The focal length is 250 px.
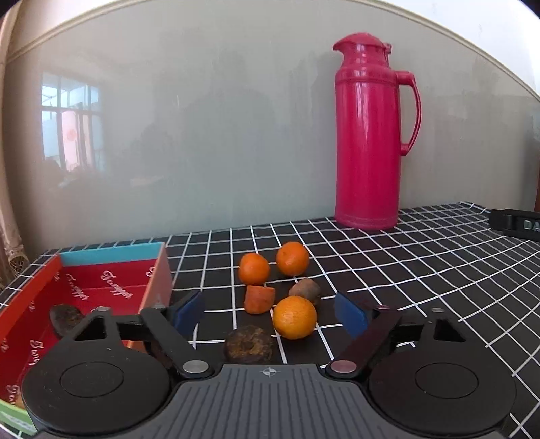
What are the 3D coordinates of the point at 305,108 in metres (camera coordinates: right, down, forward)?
(0.074, -0.254, 0.468)

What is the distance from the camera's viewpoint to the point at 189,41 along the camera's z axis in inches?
14.88

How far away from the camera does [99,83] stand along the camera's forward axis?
367mm

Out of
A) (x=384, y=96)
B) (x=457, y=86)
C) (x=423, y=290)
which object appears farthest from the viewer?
(x=457, y=86)

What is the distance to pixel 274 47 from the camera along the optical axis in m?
0.411

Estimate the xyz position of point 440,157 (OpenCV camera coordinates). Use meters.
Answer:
(0.474, -0.209, 0.558)

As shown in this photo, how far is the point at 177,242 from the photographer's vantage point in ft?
1.428

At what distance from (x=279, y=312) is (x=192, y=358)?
0.485 feet

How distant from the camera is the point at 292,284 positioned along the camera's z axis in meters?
0.302

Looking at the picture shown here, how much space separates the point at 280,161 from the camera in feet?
1.633

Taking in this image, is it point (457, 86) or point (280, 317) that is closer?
point (280, 317)

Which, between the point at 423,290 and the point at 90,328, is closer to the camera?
the point at 90,328

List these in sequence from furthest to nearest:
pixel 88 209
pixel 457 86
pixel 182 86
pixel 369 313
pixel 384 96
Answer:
1. pixel 457 86
2. pixel 88 209
3. pixel 182 86
4. pixel 384 96
5. pixel 369 313

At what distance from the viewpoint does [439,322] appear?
3.16 inches

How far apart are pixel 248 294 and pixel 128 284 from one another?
0.169m

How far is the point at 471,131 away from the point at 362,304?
0.812m

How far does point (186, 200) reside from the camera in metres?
0.489

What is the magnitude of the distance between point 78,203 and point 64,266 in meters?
0.258

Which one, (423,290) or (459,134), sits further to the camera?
(459,134)

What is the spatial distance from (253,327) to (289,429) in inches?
6.18

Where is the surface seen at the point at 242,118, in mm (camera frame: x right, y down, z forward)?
(-53, -225, 455)

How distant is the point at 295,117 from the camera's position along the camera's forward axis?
1.546ft

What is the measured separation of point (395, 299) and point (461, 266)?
15.3cm
